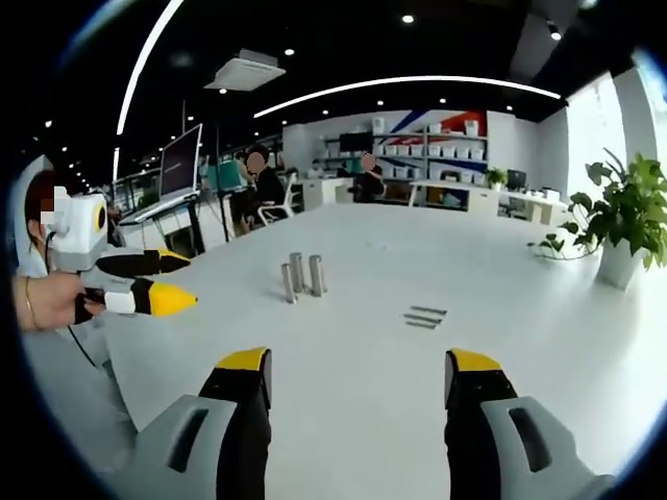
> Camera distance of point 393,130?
5.079 m
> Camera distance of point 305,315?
0.301 m
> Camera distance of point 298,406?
0.166 m
